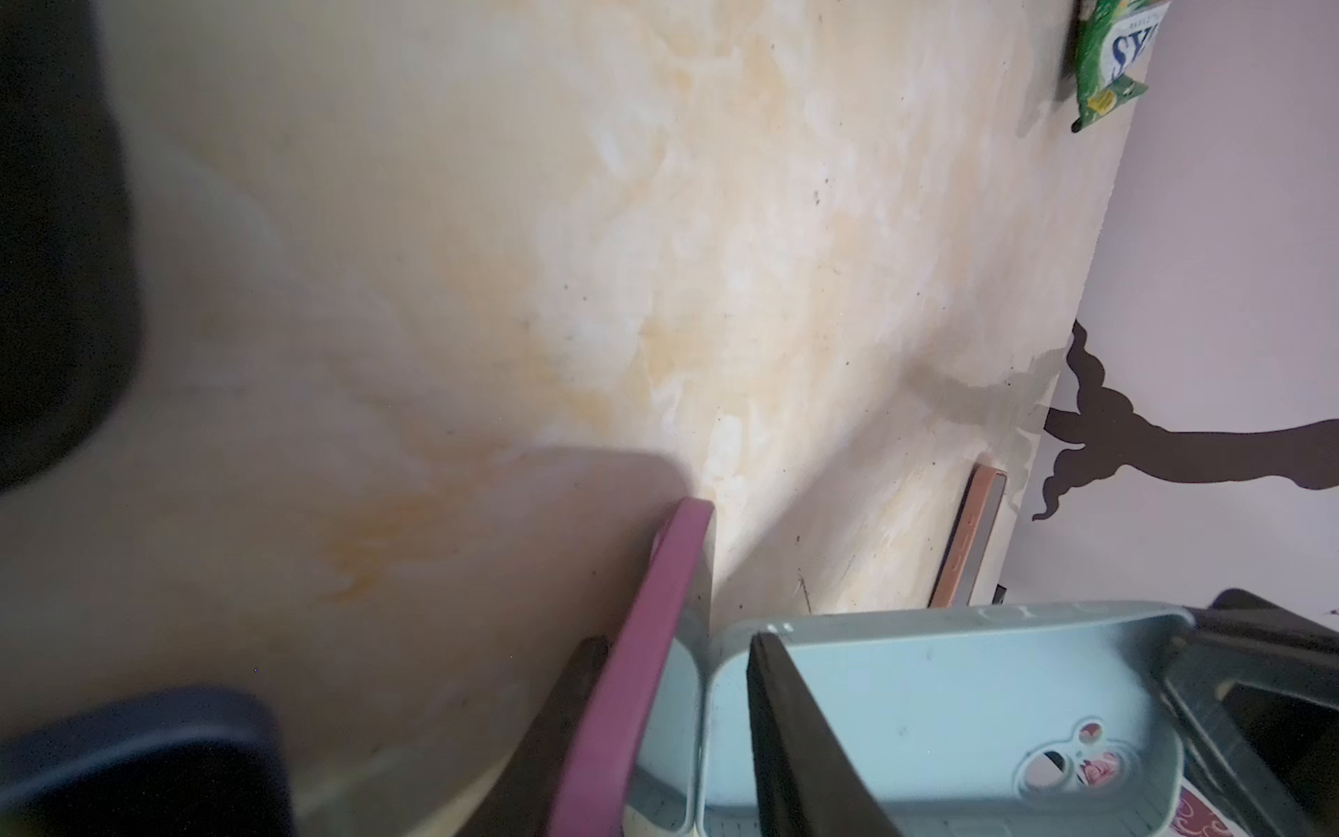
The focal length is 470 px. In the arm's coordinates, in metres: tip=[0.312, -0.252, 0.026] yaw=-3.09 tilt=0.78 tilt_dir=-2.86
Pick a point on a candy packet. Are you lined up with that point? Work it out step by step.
Candy packet: at (1099, 65)
Spot straight below the gripper: (623, 626)
Error right in the image: about 0.301 m
Error up in the image: about 0.159 m
Image right, in the arm's axes = (cos(yaw), sin(yaw)) = (cos(-3.09), sin(-3.09)) = (-0.999, -0.052)
Image up, in the arm's axes = (-sin(yaw), cos(yaw)) = (0.052, -0.999)
Move = error right * image right + error up * image up = 0.301 * (-0.999, -0.052) + 0.159 * (0.052, -0.999) = (-0.292, -0.174) m
New position = tip + move = (0.312, -0.252) + (-0.292, -0.174) = (0.020, -0.426) m
Distance to move = sqrt((-0.292)^2 + (-0.174)^2) = 0.340 m
Lined up (within 0.02 m)? 0.340 >= 0.02, so no
